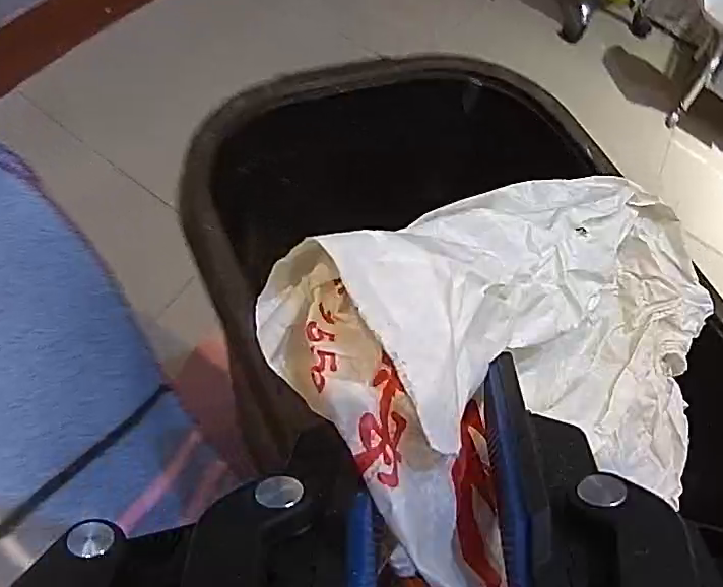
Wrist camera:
Q: which one is more distant the spot at pixel (701, 342) or the spot at pixel (58, 405)
A: the spot at pixel (701, 342)
Q: Depth comparison between the spot at pixel (621, 77) and the spot at pixel (388, 256): which is farther?
A: the spot at pixel (621, 77)
Q: Between the spot at pixel (10, 353) and the spot at pixel (385, 17), what's closest to the camera?
A: the spot at pixel (10, 353)
